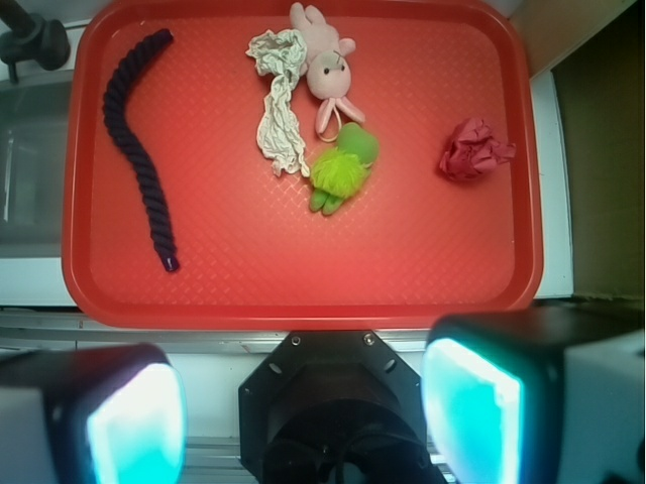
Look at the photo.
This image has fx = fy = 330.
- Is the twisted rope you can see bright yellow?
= No, it's dark purple.
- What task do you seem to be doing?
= Picking up objects from a tray.
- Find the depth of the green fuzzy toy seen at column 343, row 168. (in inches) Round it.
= 10
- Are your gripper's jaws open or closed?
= Open.
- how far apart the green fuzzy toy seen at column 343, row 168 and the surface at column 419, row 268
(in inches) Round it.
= 4
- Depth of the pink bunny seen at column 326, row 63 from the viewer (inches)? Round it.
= 11
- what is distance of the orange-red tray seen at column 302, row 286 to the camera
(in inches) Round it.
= 11
